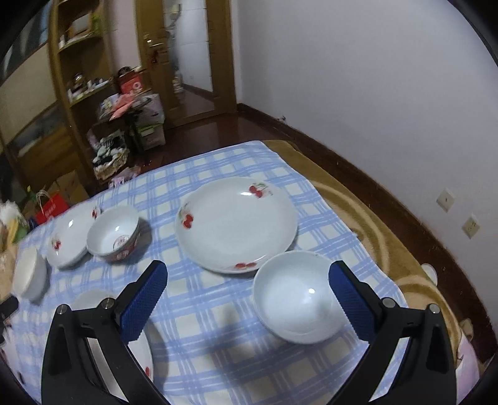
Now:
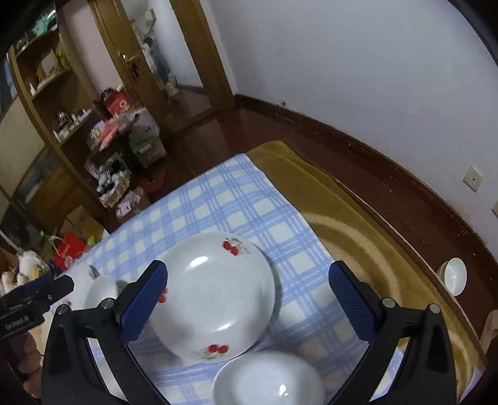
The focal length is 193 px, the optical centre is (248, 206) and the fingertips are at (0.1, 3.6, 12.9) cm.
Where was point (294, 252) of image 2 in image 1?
[304, 202]
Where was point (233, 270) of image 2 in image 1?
[257, 208]
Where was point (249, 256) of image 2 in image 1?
[273, 197]
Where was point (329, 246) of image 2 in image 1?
[330, 203]
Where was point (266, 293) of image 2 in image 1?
[288, 222]
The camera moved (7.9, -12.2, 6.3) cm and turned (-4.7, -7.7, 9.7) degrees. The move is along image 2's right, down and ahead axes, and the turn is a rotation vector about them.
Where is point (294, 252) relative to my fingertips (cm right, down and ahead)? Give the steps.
In image 1: (304, 202)
Lens distortion: small
With the camera's turn undone = (304, 202) rotated by (4.7, 7.7, -9.7) degrees = (331, 173)
Parallax in y = 173 − 252 = -79 px
Pixels from centre = 173 − 206 = -33 px
Depth = (focal length × move down − pixels from centre × move ahead) ÷ parallax = (193 × (-12.2) − (-33) × 6.3) ÷ (-79) = (-2354.6 − (-207.9)) ÷ (-79) = -2146.7 ÷ (-79) = 27.2 cm
Right of the camera ≈ 6.7 cm
Down from the camera ≈ 6.8 cm
From the fingertips = (right, down, depth) − fingertips = (6.7, 6.8, 27.2) − (0.1, 3.6, 12.9) = (6.6, 3.2, 14.3) cm
Between the fingers? no
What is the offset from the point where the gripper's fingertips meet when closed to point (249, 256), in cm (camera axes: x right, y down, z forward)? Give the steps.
In image 1: (273, 197)
Lens distortion: small
With the camera's turn undone = (273, 197) rotated by (4.7, 7.7, -9.7) degrees = (297, 174)
Parallax in y = 174 − 256 = -82 px
Pixels from centre = 174 − 206 = -32 px
Depth = (focal length × move down − pixels from centre × move ahead) ÷ parallax = (193 × (-12.2) − (-32) × 6.3) ÷ (-82) = (-2354.6 − (-201.6)) ÷ (-82) = -2153 ÷ (-82) = 26.3 cm
Right of the camera = (x − centre x) × depth ÷ focal length = (249 − 248) × 26.3 ÷ 193 = 0.1 cm
Down from the camera = (y − centre y) × depth ÷ focal length = (256 − 206) × 26.3 ÷ 193 = 6.8 cm
From the fingertips = (right, down, depth) − fingertips = (0.1, 6.8, 26.3) − (0.1, 3.6, 12.9) = (0.0, 3.2, 13.4) cm
Between the fingers? no
